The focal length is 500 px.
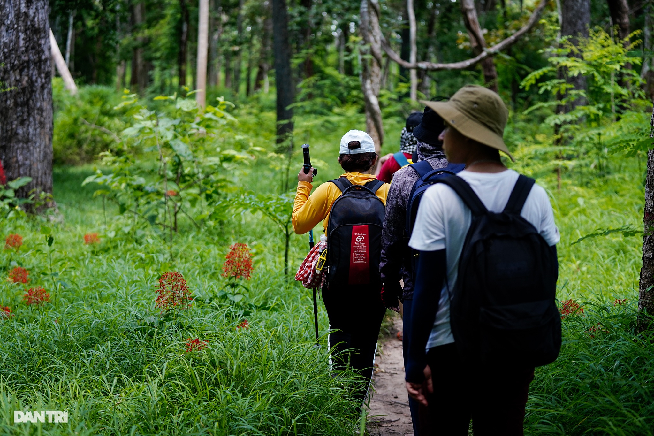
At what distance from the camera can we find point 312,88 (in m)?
16.5

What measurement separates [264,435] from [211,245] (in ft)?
14.3

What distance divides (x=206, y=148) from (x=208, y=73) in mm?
23073

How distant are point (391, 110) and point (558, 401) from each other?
10.7 metres

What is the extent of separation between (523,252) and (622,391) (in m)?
1.70

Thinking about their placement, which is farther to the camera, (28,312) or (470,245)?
(28,312)

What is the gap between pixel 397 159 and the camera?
15.5 feet

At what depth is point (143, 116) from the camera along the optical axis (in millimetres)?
6863

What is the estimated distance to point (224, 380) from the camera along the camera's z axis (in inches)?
127

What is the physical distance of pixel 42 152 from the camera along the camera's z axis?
27.2 feet

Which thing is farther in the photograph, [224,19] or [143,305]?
[224,19]

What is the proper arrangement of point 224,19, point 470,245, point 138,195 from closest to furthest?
point 470,245 < point 138,195 < point 224,19

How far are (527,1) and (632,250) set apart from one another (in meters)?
27.0

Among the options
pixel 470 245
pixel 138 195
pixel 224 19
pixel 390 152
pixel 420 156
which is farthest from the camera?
pixel 224 19

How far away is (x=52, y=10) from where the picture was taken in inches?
665

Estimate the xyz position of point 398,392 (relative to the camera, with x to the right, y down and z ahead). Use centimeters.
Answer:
(62, 152, 434)

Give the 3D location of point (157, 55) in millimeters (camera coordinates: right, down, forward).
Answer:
(-7771, -7442, 22766)

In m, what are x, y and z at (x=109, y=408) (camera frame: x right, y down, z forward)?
(-1.26, 1.10, 2.88)

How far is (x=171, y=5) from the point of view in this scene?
21.0 m

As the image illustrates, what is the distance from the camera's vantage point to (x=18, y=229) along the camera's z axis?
7.14 meters

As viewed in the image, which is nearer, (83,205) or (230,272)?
(230,272)

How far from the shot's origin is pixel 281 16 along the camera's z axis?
12711mm

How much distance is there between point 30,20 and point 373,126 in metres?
5.91
